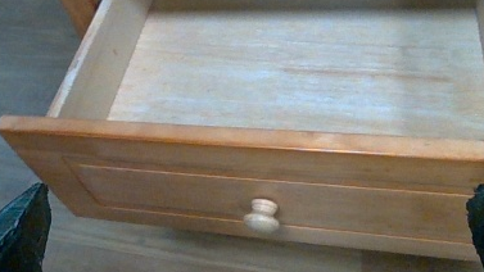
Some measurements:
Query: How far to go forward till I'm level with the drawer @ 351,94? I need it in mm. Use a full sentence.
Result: The fingertips would come level with the drawer @ 351,94 after a forward move of 295 millimetres.
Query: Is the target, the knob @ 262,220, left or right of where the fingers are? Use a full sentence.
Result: With the gripper as reference, the knob @ 262,220 sits to the right.
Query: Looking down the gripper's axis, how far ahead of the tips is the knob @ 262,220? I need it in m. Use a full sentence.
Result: For the fingertips to be even with the knob @ 262,220, the arm must advance 0.173 metres.
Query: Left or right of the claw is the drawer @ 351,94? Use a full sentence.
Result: With the gripper as reference, the drawer @ 351,94 sits to the right.
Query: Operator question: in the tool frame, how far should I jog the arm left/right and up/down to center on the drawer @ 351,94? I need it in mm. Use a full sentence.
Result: It's 113 millimetres to the right and 156 millimetres down in the gripper's frame.
